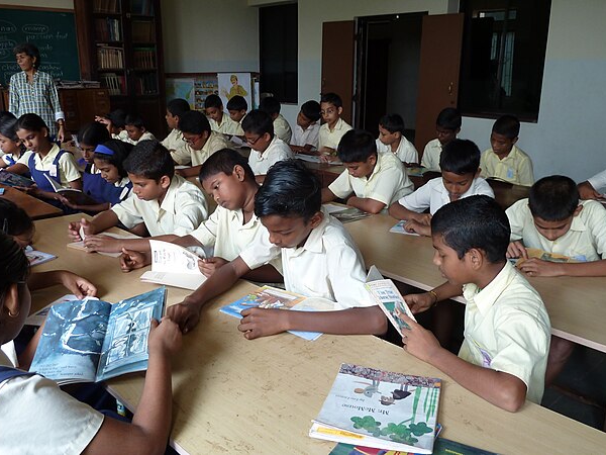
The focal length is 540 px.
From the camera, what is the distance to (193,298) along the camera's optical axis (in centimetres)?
158

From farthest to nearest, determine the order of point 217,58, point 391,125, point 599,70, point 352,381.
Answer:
point 217,58
point 599,70
point 391,125
point 352,381

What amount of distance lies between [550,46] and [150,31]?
5.32 m

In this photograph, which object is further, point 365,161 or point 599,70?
point 599,70

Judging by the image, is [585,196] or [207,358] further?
[585,196]

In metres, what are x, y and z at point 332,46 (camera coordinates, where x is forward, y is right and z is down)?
(7.48, 0.41, -2.52)

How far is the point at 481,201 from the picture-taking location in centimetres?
144

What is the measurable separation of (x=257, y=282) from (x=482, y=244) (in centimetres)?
105

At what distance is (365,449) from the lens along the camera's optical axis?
0.99m

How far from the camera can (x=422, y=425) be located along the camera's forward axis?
3.41 ft

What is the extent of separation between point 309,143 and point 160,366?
15.7ft

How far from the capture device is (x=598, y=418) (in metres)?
2.16

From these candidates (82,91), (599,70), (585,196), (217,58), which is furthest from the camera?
(217,58)

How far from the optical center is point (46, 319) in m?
1.44

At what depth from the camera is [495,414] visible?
3.62ft

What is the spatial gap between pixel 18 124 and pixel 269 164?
69.0 inches

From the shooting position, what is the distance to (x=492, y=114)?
619cm

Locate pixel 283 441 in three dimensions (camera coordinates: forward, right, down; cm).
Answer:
(102, -4, 41)

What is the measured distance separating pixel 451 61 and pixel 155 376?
5.96m

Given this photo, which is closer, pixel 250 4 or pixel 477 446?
pixel 477 446

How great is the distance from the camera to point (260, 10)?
9029 millimetres

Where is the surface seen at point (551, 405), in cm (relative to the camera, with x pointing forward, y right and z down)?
(224, 103, 74)

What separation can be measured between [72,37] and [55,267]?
616 cm
